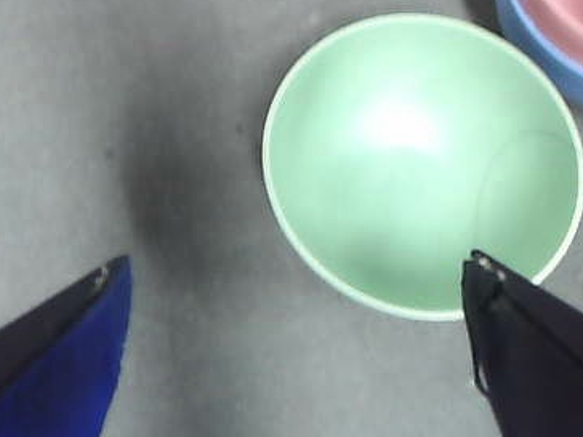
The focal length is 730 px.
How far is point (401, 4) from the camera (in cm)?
46.3
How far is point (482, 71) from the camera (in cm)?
37.7
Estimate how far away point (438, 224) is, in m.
0.395
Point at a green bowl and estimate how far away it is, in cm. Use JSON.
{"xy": [420, 144], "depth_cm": 41.2}
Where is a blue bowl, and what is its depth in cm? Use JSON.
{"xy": [580, 85], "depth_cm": 37.3}
